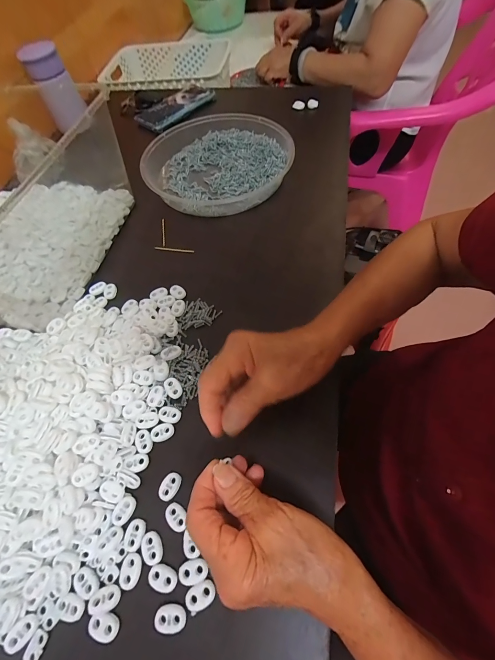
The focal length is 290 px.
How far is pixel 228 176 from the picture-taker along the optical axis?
0.466 meters

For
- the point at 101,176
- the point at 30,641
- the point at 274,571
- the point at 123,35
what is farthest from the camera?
the point at 123,35

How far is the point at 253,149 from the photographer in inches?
18.89

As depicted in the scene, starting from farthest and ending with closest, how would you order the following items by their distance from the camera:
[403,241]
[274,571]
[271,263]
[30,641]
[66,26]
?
[66,26] → [271,263] → [403,241] → [30,641] → [274,571]

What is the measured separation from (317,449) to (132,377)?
0.197 metres

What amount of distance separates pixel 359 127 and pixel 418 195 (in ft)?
1.525

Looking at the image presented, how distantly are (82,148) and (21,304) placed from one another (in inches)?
10.72

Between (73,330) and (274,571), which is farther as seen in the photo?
(73,330)

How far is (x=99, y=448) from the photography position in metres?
0.267

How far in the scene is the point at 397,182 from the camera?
3.314 ft

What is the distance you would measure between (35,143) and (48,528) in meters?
0.577

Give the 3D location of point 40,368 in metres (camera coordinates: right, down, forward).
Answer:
(-0.209, 0.038, 0.296)

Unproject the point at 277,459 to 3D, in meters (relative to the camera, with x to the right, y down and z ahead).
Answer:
(0.028, 0.119, 0.269)

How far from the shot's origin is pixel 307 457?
269mm

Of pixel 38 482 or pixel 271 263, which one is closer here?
pixel 38 482

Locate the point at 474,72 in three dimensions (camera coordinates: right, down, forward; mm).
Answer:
(699, -795, 906)

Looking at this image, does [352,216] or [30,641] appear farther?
[352,216]

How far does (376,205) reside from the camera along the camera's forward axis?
1.546m

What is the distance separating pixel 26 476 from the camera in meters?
0.246

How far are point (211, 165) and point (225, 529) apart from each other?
0.517m

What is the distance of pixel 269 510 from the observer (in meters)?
0.186

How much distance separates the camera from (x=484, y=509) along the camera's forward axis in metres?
0.201
